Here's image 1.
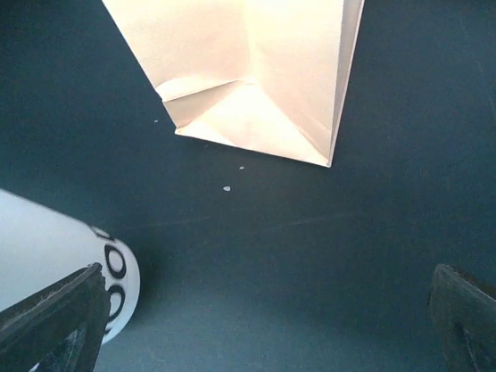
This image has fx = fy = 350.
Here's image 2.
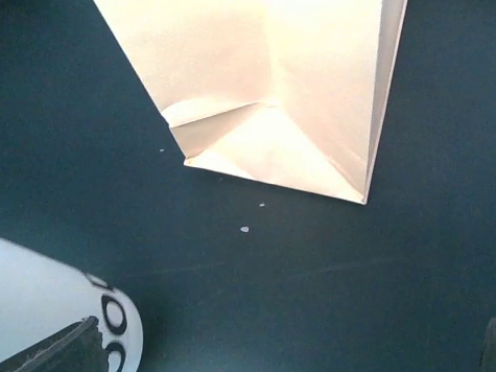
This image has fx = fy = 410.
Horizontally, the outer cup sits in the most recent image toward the left.
